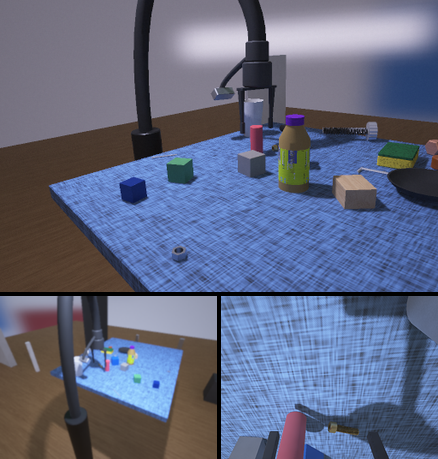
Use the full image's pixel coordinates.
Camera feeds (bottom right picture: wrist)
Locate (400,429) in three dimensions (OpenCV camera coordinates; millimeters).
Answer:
(102, 78, 206)

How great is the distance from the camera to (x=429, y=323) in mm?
89

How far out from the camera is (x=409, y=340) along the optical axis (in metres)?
0.13

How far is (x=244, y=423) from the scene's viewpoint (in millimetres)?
180

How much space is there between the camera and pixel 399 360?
0.458 feet

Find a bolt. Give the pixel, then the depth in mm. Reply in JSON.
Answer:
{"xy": [341, 428], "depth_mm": 181}

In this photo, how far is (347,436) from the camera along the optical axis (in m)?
0.21

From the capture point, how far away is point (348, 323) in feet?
0.38

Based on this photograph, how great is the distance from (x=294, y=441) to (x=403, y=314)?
0.15 m

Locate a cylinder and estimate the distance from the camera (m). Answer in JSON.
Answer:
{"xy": [291, 446], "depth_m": 0.130}

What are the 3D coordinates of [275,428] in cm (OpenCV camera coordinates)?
(-8.6, 8.1, 19.1)

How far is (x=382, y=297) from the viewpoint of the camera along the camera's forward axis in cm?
10.9

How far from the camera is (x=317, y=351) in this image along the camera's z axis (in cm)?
12.7
